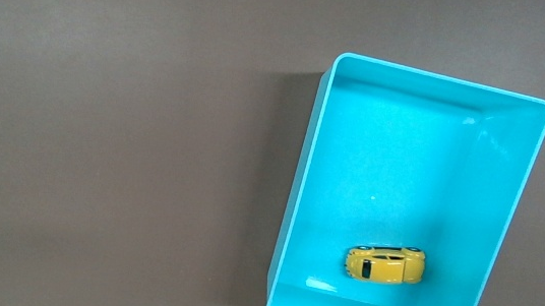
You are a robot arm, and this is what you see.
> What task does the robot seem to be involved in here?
Moving a toy into or out of a bin
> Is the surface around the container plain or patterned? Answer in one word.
Plain
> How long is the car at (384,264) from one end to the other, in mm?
102
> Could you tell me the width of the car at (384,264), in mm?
45
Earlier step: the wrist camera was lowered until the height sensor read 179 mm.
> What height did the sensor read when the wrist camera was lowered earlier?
The height sensor read 179 mm.
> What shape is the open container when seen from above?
The container is rectangular with rounded corners.
